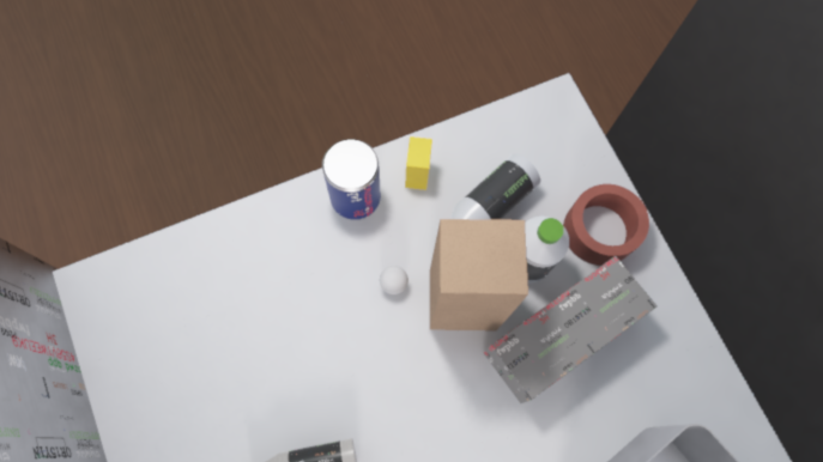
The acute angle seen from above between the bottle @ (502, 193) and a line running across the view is 44 degrees.
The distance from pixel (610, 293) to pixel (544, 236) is 127 millimeters.
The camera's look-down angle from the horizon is 70 degrees.
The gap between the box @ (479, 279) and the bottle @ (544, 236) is 19 millimeters.
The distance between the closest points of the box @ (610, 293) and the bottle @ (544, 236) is 35 millimeters.
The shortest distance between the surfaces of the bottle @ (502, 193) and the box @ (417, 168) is 53 millimeters.
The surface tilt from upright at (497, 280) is 90 degrees.
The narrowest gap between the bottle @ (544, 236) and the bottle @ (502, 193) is 32 millimeters.
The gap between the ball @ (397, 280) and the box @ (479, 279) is 30 millimeters.
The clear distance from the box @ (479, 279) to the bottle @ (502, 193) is 21 millimeters.
